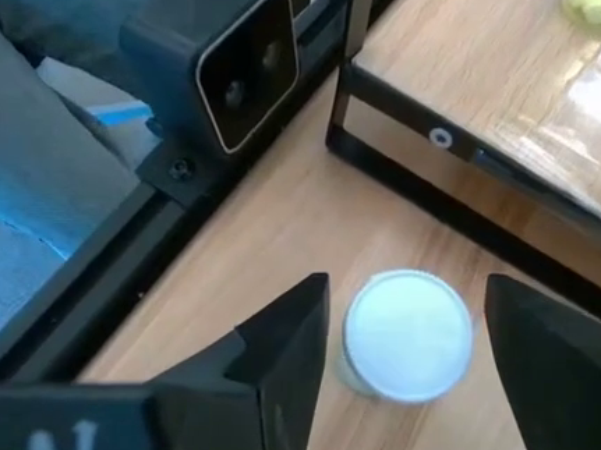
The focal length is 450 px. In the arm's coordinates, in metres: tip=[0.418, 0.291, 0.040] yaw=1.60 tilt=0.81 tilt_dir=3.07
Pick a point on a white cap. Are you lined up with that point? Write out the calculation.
White cap: at (407, 325)
Spot straight below the gripper: (408, 305)
Offset right in the image ≈ -0.004 m
Offset up in the image ≈ -0.010 m
Image right, in the arm's axes = (cos(yaw), sin(yaw)) = (cos(1.60), sin(1.60)) = (-0.029, 1.000)
Image up, in the arm's axes = (-sin(yaw), cos(yaw)) = (-1.000, -0.029)
Move = offset right · image right + offset up · image up = -0.004 · (-0.029, 1.000) + (-0.010) · (-1.000, -0.029) = (0.010, -0.004) m
New position = tip + move = (0.418, 0.291) + (0.010, -0.004) = (0.428, 0.287) m
Distance to move = √(0.010² + (-0.004)²) = 0.011 m
Lined up (within 0.02 m)? 0.011 < 0.02, so yes
